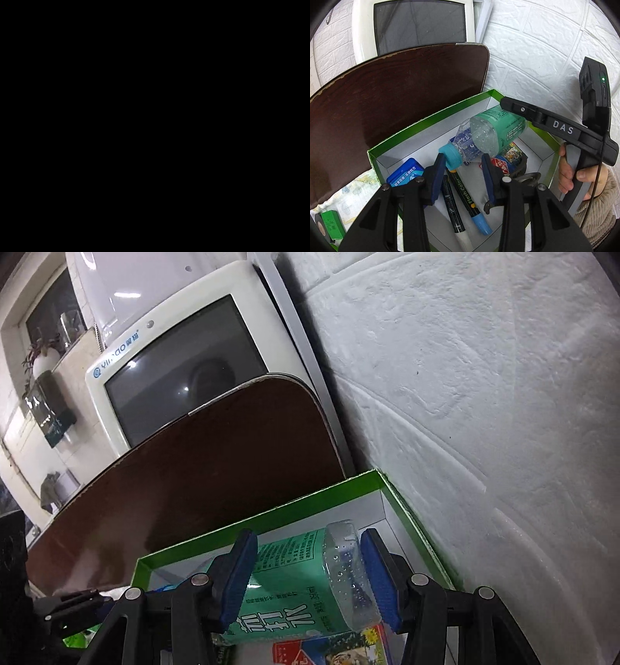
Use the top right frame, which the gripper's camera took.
Quick sanity check: point (435, 59) more than 60 millimetres out from the camera?
a: Yes
b: No
Answer: a
depth of the green-rimmed white box at (430, 118)
a: 176 millimetres
b: 97 millimetres
Answer: a
Is the white brick-pattern wall at (533, 48) nearer the camera than the blue tin at (405, 172), or is it the reverse?
a: the white brick-pattern wall
b: the blue tin
Answer: b
Let me know the depth of the dark wooden board at (397, 91).
a: 68 millimetres
b: 201 millimetres
c: 117 millimetres
d: 345 millimetres
Answer: c
So how far away from us is point (370, 91) in this picture?
a: 89 millimetres
b: 61 millimetres
Answer: a
distance camera point (506, 144)
a: 310 millimetres
b: 143 millimetres
Answer: b
